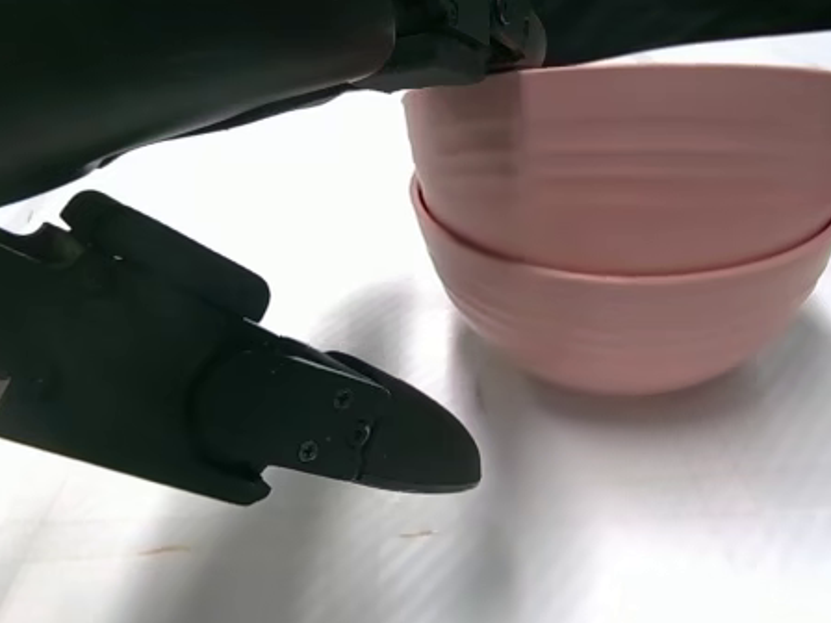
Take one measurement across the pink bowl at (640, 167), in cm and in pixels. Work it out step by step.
Physical size ≈ 4.6 cm
Opposite edges: (639, 65), (639, 273)
Apparent size = 273 - 65 = 208 px
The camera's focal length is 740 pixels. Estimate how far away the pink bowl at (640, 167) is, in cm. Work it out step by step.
Distance = focal length * physical size / apparent size = 740 * 4.6 / 208 = 16.4 cm
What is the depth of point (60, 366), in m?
0.085
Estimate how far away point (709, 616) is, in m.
0.149
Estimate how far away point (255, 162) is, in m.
0.393
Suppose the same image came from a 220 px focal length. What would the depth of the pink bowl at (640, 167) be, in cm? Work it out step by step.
Distance = focal length * physical size / apparent size = 220 * 4.6 / 208 = 4.9 cm
